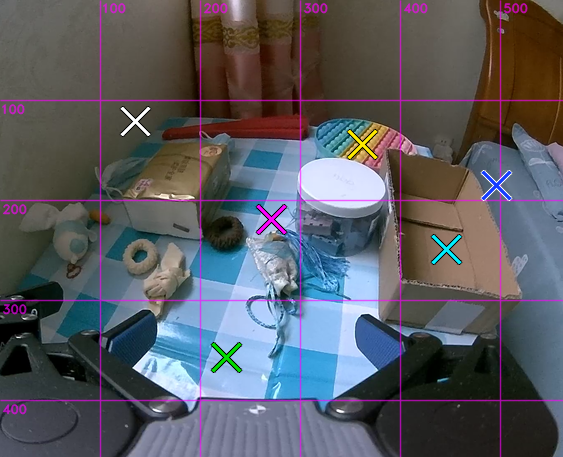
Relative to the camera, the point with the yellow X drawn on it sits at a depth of 51.5cm.
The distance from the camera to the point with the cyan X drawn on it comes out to 34.2cm.
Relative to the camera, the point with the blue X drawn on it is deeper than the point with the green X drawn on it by 52.7cm.
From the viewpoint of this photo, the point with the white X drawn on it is 49.5cm away.
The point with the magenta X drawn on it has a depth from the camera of 37.5cm.
